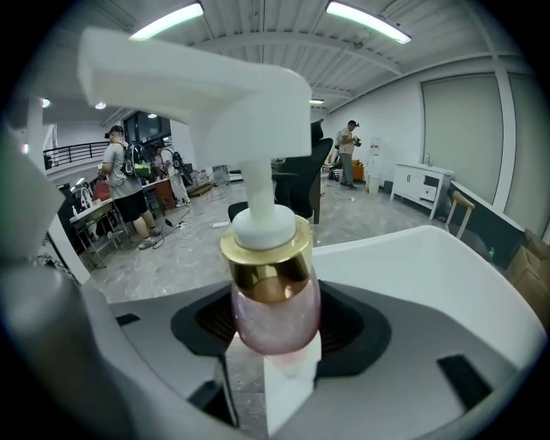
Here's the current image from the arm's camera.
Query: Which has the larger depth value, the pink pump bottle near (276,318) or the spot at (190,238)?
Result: The spot at (190,238).
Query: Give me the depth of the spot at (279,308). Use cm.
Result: Around 5.1 cm.
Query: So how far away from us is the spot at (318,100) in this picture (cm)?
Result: Around 296.3 cm.
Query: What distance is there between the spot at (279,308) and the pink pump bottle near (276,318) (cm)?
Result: Around 0.6 cm.
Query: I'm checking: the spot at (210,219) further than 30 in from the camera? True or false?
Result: True.
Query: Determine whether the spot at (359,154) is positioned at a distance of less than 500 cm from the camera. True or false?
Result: True.
